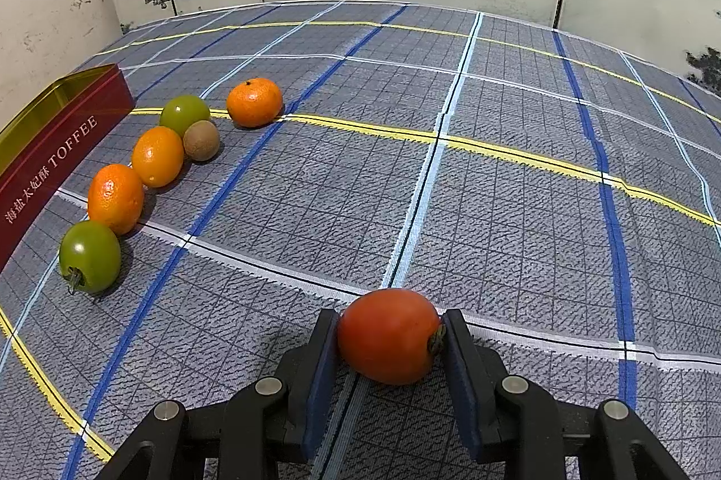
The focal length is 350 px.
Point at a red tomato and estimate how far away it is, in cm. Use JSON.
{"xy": [386, 327], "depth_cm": 10.0}
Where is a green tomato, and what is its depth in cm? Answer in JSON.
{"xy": [91, 251], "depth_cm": 11.8}
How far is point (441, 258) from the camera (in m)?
0.15
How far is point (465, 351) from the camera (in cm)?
9.2
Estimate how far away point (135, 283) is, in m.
0.14
